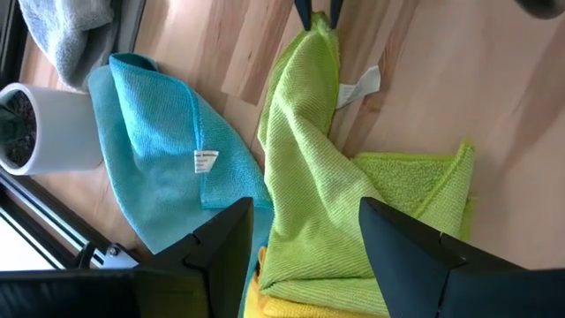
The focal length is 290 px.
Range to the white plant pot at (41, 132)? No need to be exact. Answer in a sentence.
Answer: It's 27 centimetres away.
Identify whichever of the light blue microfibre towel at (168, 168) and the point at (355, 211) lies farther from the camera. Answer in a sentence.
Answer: The light blue microfibre towel at (168, 168) is farther.
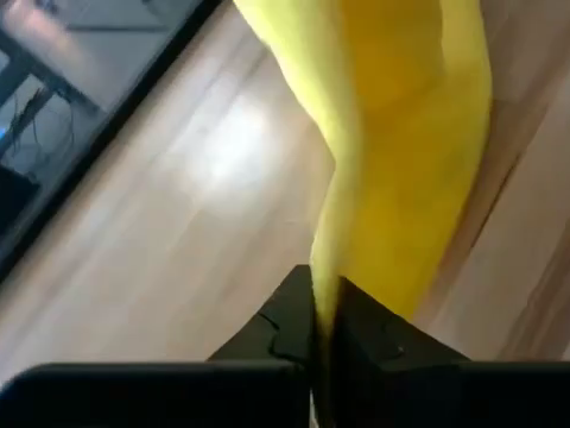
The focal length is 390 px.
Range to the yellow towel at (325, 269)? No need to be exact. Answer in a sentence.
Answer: It's 10 centimetres away.
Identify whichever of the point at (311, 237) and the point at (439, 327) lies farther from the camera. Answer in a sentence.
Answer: The point at (311, 237) is farther.
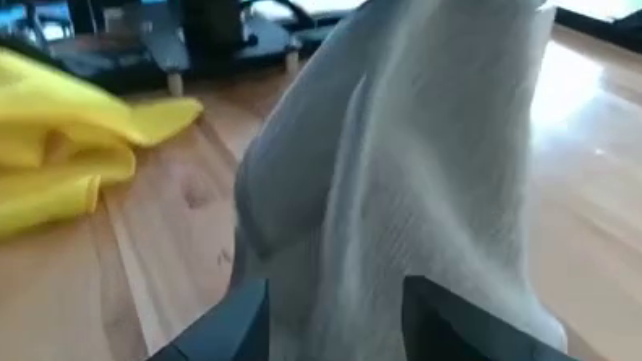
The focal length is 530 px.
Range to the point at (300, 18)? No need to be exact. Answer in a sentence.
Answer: It's 54 centimetres away.
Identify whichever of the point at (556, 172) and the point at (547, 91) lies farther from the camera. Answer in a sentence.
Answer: The point at (547, 91) is farther.
